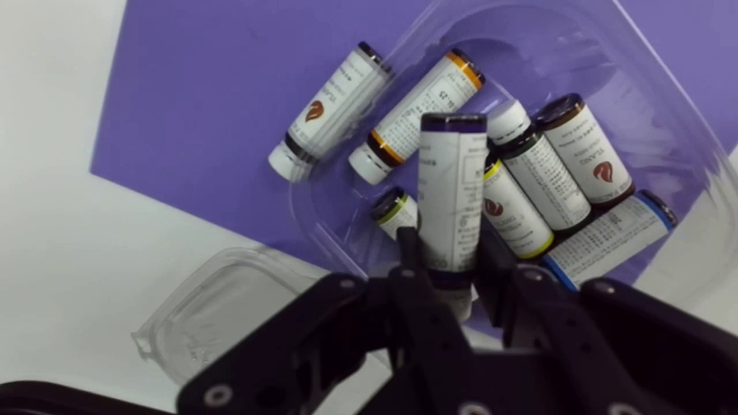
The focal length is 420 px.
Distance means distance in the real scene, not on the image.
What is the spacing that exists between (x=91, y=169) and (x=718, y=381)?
11.40 inches

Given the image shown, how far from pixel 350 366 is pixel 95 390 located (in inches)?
10.92

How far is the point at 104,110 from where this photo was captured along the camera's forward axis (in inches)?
9.22

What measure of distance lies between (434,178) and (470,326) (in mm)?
160

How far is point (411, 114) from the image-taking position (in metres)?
0.205

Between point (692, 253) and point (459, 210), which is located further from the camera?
point (692, 253)

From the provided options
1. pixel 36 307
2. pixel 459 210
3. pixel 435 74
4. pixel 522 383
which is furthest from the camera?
pixel 36 307

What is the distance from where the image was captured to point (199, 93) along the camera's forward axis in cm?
23.0

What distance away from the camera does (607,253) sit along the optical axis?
208 millimetres

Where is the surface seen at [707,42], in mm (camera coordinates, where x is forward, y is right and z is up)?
(215, 171, 85)

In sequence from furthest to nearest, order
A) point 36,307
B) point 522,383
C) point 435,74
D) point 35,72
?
1. point 36,307
2. point 35,72
3. point 435,74
4. point 522,383

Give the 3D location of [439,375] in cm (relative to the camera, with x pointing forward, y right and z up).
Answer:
(7.8, 1.3, -3.1)

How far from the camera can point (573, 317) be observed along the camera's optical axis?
10.0 centimetres

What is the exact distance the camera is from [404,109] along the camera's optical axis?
0.206 m

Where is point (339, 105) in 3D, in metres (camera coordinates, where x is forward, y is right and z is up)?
(0.207, -0.015, 0.051)

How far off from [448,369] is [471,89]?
154 millimetres

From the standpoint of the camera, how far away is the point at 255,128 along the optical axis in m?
0.236

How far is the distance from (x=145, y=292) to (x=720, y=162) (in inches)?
13.75

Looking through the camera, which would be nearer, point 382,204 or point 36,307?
point 382,204

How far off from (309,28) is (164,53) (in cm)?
7.8

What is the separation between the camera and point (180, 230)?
25.9 centimetres

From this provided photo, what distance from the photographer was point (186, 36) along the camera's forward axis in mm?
220
